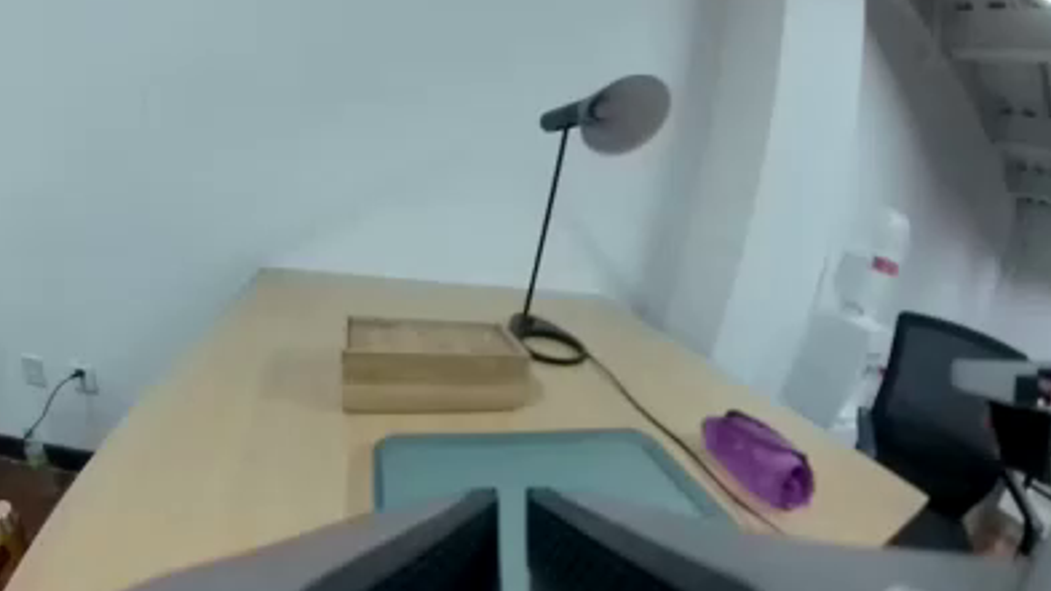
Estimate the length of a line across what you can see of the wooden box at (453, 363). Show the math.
Real size ≈ 21.3 cm
Endpoints: (343, 363), (528, 363)
Size in the image = 528 − 343 = 185 px
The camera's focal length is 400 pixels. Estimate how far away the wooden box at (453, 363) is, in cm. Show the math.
Depth = focal length × real size ÷ size in the image = 400 × 21.3 ÷ 185 = 46.1 cm
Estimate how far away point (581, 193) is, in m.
1.170
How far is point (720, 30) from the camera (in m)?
1.177
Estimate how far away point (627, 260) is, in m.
1.288
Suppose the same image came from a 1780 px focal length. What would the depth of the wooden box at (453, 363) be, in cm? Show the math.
Depth = focal length × real size ÷ size in the image = 1780 × 21.3 ÷ 185 = 204.9 cm
